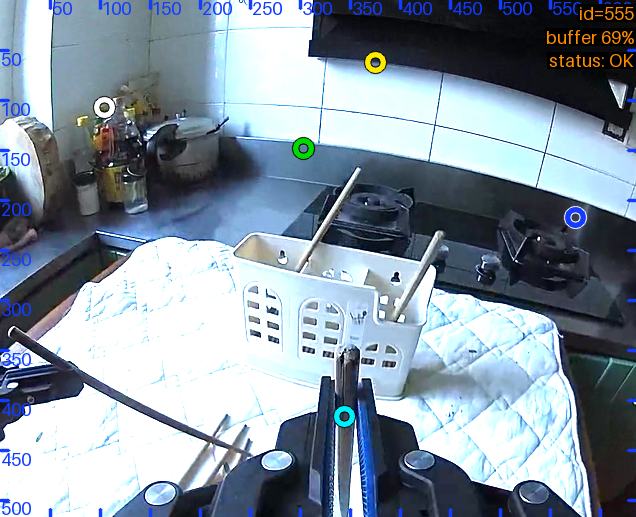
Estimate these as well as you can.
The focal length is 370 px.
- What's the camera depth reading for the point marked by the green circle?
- 1087mm.
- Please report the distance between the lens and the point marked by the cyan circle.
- 113mm.
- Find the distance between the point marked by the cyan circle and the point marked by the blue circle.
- 1105mm.
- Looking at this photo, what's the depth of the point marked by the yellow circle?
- 936mm.
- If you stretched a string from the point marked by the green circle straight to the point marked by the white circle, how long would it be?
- 613mm.
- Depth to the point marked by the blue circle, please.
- 907mm.
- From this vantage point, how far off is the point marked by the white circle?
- 885mm.
